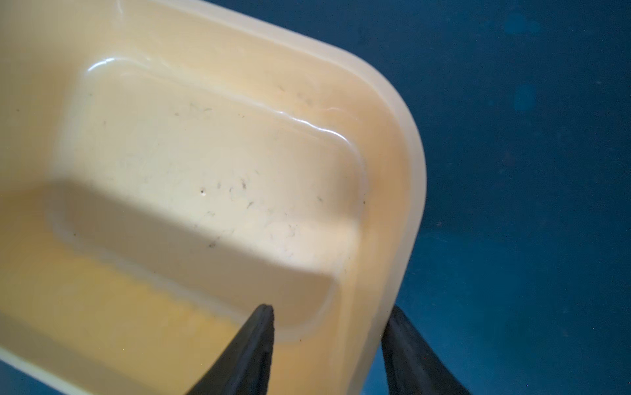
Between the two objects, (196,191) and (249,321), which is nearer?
(249,321)

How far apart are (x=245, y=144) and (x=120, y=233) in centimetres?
11.1

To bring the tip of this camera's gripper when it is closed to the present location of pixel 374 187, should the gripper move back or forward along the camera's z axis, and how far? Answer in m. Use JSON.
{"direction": "forward", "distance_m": 0.042}

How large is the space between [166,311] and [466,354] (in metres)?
0.196

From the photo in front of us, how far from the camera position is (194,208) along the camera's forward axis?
15.5 centimetres

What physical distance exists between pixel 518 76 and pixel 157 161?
246 millimetres

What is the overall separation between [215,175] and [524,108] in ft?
0.674

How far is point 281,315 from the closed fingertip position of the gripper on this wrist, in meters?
0.067

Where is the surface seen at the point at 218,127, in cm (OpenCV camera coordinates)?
(-7.0, -4.2, 15.1)

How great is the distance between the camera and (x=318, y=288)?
0.147 m

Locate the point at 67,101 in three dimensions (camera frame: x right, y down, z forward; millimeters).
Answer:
(-176, -59, 153)

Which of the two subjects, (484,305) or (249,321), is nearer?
(249,321)

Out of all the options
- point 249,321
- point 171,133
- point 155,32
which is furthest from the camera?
point 171,133

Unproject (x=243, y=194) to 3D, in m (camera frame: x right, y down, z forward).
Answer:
(-0.053, 0.000, 0.151)

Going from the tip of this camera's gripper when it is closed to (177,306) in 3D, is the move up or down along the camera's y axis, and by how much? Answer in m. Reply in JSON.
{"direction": "down", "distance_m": 0.020}

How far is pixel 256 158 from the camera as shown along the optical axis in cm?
14.9

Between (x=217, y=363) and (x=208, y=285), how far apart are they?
10.4 cm

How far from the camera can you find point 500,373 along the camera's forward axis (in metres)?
0.142

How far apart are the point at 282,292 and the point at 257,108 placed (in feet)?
0.380

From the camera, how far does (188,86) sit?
15.0cm

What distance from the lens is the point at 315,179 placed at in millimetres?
146

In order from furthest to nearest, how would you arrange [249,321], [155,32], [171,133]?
[171,133] → [155,32] → [249,321]

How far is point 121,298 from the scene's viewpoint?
142 mm

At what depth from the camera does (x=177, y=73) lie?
5.85 inches

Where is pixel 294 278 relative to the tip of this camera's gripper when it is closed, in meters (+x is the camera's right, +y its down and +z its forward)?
(-0.019, 0.002, 0.054)

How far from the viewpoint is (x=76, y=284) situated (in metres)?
0.144
